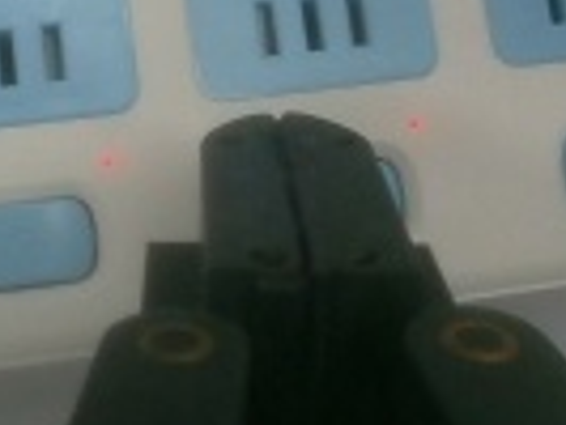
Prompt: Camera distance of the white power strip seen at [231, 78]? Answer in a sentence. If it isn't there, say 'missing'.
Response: Along the camera's viewing axis, the white power strip seen at [231, 78] is 12.5 cm out.

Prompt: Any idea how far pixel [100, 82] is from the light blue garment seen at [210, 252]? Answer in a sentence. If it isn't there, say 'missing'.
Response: missing

